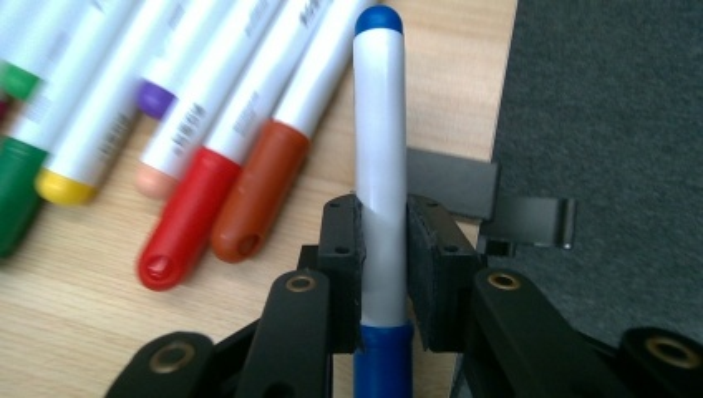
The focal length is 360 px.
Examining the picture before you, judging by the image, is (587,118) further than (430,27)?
Yes

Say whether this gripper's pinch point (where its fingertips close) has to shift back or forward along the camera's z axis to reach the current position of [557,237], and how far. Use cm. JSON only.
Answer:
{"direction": "forward", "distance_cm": 3.2}

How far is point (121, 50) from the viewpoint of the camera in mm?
127

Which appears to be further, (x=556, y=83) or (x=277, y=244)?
(x=556, y=83)

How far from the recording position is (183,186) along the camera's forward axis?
115 mm

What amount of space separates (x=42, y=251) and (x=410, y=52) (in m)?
0.154

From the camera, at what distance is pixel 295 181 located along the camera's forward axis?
0.130 metres

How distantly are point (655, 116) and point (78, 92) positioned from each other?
106.4 cm

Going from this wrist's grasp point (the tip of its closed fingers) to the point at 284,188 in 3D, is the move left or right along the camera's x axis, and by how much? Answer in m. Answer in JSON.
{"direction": "left", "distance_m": 0.031}

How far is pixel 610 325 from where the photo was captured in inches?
28.94

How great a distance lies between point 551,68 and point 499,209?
2.870 ft

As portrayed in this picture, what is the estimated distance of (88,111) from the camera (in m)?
0.123

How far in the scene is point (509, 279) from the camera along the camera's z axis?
6.9 centimetres

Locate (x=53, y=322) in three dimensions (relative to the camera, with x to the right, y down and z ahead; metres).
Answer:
(-0.102, 0.043, 0.123)

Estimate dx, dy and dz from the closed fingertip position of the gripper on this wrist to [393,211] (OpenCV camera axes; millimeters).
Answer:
(2, -3, -23)

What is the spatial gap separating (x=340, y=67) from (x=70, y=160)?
0.317ft

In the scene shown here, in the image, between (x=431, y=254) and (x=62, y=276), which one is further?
(x=62, y=276)

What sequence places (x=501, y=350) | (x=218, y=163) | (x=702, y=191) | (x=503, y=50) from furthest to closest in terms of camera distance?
(x=702, y=191) > (x=503, y=50) > (x=218, y=163) > (x=501, y=350)

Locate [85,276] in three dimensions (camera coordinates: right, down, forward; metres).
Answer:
(-0.093, 0.027, 0.126)

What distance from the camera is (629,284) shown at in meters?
0.748

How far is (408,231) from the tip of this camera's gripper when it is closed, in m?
0.021

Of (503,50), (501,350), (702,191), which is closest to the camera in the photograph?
(501,350)

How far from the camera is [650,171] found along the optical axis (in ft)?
2.600

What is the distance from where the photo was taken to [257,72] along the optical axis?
0.403ft

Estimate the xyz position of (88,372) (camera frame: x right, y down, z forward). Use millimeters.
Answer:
(-88, 58, 120)

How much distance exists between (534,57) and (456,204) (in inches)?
35.96

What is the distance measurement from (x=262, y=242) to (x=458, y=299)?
75mm
